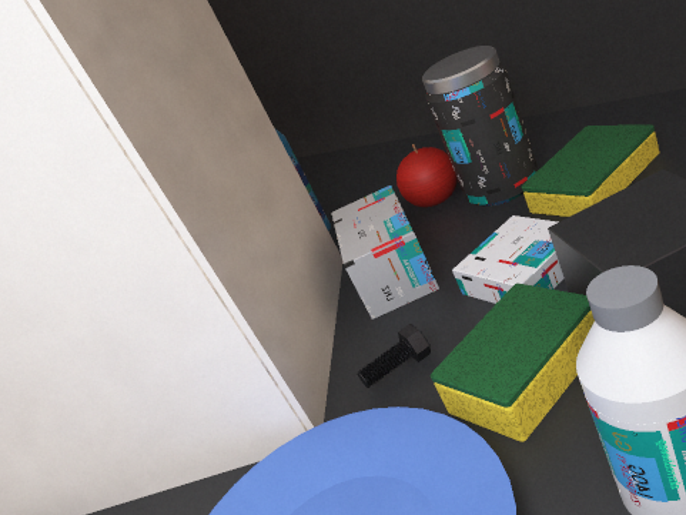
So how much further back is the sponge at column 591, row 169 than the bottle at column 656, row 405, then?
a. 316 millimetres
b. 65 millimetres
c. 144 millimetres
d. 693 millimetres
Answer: a. 316 millimetres
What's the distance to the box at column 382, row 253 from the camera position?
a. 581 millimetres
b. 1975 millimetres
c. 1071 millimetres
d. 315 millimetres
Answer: a. 581 millimetres
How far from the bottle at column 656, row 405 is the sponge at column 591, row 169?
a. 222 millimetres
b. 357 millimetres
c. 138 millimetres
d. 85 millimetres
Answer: b. 357 millimetres
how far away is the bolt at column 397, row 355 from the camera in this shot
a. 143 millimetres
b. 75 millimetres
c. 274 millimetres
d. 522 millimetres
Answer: d. 522 millimetres
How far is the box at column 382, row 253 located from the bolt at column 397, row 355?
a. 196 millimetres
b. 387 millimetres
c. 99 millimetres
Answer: c. 99 millimetres
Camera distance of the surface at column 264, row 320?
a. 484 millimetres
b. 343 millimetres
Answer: a. 484 millimetres
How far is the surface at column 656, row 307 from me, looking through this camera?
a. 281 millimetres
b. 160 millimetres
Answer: a. 281 millimetres
